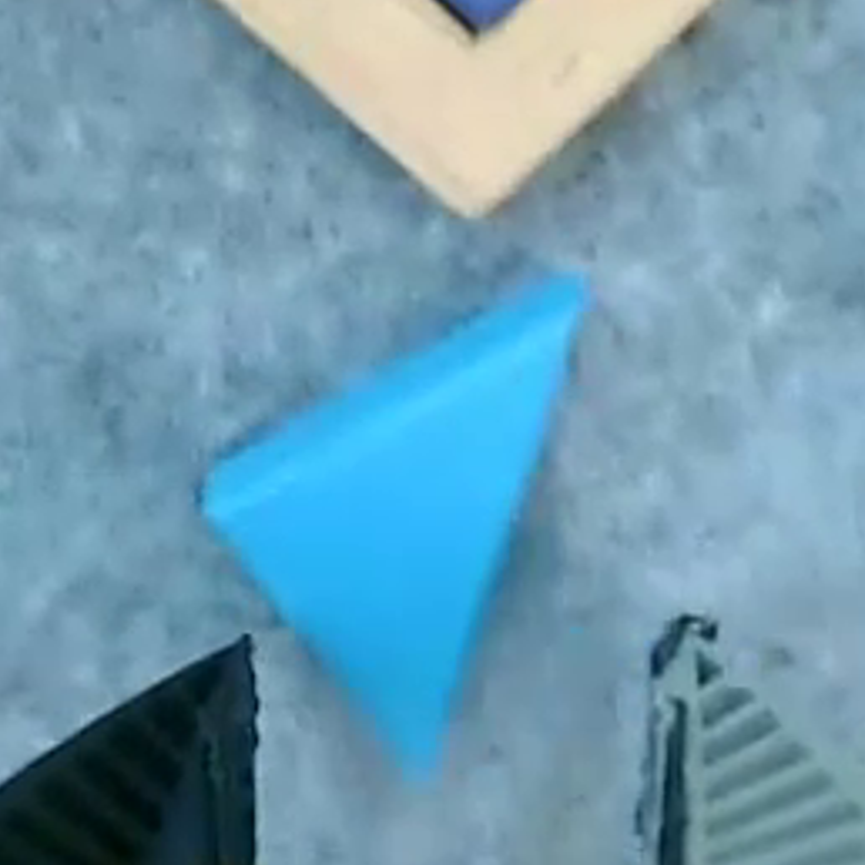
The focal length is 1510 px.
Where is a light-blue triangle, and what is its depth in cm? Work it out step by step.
Location: (367, 511)
Endpoints: (251, 443), (512, 531)
Apparent size = sqrt((512 - 251)**2 + (531 - 443)**2) = 275 px
Real size ~ 2.2 cm
Distance = focal length * real size / apparent size = 1510 * 2.2 / 275 = 12.1 cm
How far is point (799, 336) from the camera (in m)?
0.123
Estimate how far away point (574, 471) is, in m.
0.129
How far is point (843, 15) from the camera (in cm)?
11.0
